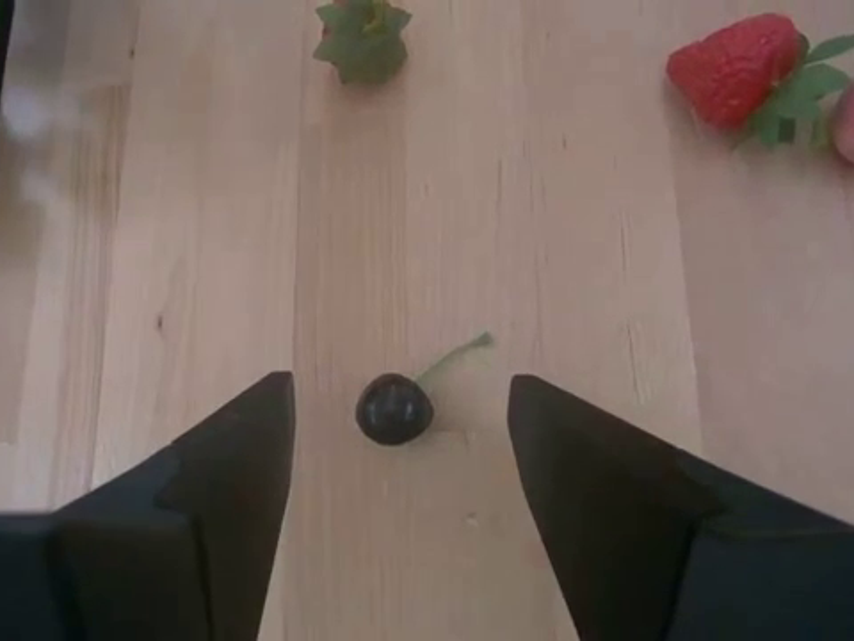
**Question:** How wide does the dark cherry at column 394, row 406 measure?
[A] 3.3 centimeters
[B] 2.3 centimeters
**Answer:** [B]

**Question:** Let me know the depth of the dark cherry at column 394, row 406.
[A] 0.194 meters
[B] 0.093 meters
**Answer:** [A]

